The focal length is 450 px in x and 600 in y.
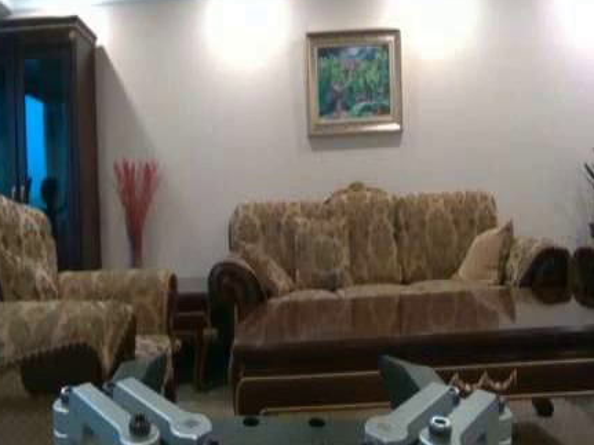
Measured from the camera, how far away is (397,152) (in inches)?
150.50

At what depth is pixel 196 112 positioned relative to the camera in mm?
3694

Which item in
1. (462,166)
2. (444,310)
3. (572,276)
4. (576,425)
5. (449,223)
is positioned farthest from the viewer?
(462,166)

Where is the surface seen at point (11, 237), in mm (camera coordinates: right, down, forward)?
(-1280, 51, 1873)

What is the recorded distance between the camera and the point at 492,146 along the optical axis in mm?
3865

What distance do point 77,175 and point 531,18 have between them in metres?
3.791

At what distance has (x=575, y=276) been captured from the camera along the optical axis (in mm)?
2896

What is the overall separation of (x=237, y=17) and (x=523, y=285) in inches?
102.35

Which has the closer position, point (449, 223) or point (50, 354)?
point (50, 354)

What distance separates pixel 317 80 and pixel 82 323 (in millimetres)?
2808

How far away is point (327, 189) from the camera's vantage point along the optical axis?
148.87 inches

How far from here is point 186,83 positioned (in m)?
3.687

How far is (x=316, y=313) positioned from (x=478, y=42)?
8.633 feet

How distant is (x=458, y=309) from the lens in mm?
2091

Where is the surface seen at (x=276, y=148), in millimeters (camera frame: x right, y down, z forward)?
(-185, -472, 3747)

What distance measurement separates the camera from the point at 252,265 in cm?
294.7

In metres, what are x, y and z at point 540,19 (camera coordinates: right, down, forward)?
(1.993, -1.256, 3.880)

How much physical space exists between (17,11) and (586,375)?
4.297m

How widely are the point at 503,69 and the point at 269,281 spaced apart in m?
2.449

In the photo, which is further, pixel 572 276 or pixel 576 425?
pixel 572 276

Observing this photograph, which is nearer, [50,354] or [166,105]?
[50,354]

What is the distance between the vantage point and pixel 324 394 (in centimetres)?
170.2

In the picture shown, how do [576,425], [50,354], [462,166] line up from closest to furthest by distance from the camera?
[50,354]
[576,425]
[462,166]
